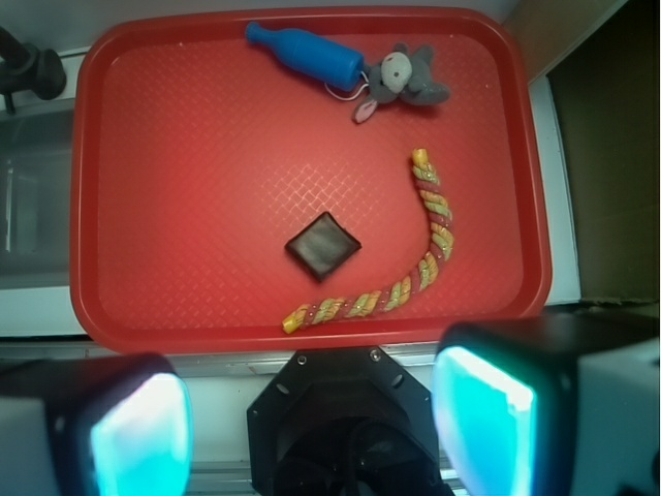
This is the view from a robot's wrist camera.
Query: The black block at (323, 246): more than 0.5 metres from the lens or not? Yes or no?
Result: no
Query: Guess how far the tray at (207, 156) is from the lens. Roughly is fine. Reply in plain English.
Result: Measured from the camera, the tray at (207, 156) is 0.29 metres away.
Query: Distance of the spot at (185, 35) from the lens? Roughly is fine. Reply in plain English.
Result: As far as I can tell, the spot at (185, 35) is 0.29 metres from the camera.
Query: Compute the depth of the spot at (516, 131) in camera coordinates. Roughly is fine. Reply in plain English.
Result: In camera coordinates, the spot at (516, 131) has a depth of 0.29 metres.
